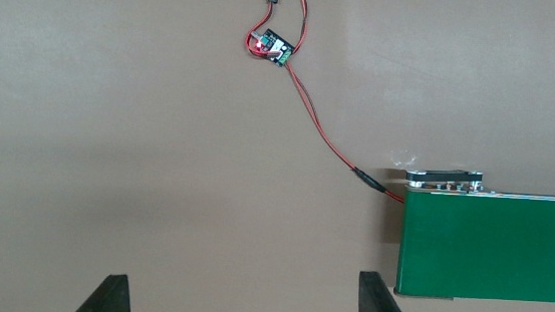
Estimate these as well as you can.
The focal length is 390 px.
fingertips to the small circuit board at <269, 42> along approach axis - 420 mm.
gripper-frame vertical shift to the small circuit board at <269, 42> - Up by 161 mm.
